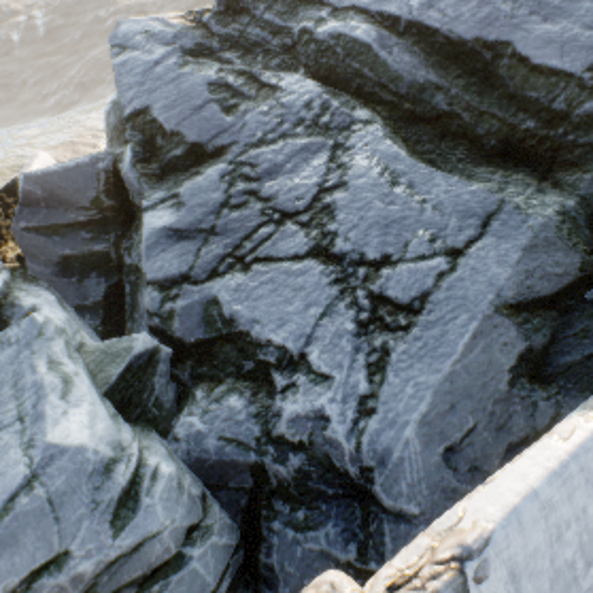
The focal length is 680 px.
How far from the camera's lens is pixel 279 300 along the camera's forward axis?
9.11m

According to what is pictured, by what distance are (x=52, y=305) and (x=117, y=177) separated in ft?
9.05

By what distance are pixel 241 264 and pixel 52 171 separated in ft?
22.3

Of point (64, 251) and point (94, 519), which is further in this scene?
point (64, 251)

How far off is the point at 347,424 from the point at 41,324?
4811 millimetres

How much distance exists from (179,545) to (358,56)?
7.87 metres

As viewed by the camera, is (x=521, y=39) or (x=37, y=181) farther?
(x=37, y=181)

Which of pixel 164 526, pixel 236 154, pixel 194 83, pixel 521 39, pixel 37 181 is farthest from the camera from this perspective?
pixel 37 181

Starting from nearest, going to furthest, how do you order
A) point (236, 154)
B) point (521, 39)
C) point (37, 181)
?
1. point (521, 39)
2. point (236, 154)
3. point (37, 181)

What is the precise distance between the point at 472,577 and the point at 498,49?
8100 mm

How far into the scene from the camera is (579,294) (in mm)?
8928

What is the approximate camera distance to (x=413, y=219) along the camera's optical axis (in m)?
8.96

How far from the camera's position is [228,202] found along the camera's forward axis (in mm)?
10617

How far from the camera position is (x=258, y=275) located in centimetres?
950

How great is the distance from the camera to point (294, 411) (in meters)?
8.41

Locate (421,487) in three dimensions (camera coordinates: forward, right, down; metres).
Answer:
(7.62, 1.37, 1.95)

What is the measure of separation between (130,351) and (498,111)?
262 inches

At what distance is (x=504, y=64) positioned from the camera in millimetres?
10116

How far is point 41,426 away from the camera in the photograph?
8.32 metres

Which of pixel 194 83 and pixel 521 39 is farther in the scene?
pixel 194 83

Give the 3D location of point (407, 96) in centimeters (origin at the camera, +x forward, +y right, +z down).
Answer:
(1085, 187, -338)

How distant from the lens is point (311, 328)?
868 centimetres

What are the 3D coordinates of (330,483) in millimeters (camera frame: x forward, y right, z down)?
(8446, 446, 2081)
